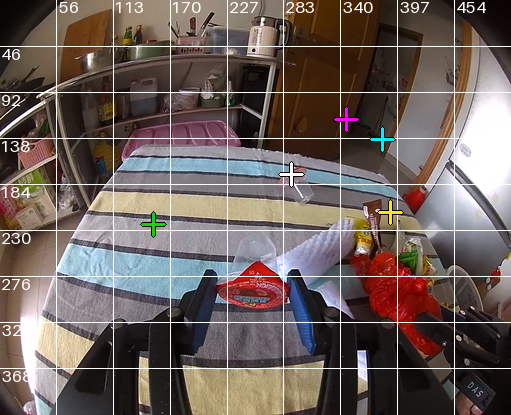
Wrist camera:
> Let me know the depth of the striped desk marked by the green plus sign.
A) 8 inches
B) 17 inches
A) 8 inches
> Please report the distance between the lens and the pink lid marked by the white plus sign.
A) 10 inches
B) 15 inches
A) 10 inches
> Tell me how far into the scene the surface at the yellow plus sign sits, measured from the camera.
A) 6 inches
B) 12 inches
B) 12 inches
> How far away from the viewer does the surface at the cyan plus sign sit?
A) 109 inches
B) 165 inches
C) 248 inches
A) 109 inches
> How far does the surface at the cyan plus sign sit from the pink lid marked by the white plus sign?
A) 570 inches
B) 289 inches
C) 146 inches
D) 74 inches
C) 146 inches
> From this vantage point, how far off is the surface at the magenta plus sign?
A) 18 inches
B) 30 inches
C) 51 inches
C) 51 inches
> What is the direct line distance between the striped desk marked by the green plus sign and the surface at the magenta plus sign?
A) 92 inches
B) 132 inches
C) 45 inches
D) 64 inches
D) 64 inches
